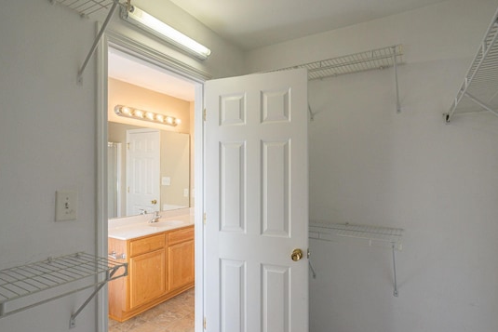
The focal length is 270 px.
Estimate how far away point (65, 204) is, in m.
1.162
